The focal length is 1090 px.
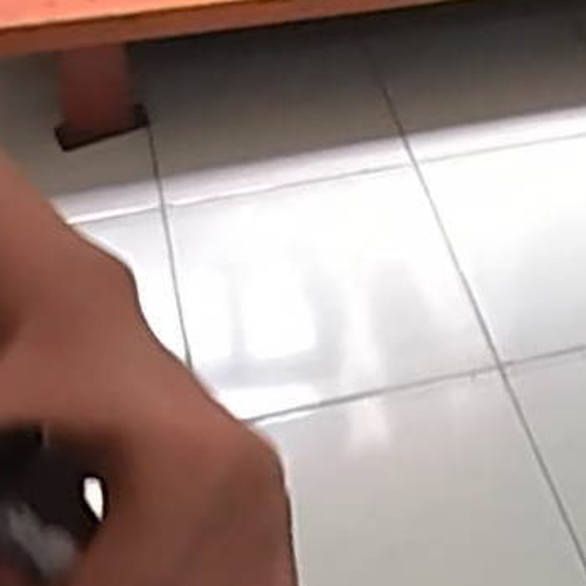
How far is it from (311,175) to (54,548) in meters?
1.52

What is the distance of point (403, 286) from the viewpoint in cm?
157.0

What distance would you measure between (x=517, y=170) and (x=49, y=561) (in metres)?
1.54

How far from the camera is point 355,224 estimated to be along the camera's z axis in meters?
1.65

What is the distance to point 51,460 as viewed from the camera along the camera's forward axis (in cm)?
22.7

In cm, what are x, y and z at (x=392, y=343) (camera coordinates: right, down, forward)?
(13.8, 6.8, 152.7)

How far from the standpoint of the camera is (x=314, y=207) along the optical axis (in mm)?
1694

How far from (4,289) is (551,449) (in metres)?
1.16

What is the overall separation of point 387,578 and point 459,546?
0.09m

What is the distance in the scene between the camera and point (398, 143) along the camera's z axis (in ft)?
5.67

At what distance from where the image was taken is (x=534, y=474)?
4.427 feet

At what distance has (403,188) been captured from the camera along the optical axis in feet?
5.47

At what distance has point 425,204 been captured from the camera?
5.383ft

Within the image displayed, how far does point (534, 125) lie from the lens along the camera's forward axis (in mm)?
1736

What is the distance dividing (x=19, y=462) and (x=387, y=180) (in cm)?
148.2

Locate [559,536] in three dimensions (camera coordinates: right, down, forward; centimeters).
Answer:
(31.2, 28.0, 130.0)

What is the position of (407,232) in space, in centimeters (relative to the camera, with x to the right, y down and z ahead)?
(17.1, -9.0, 161.8)
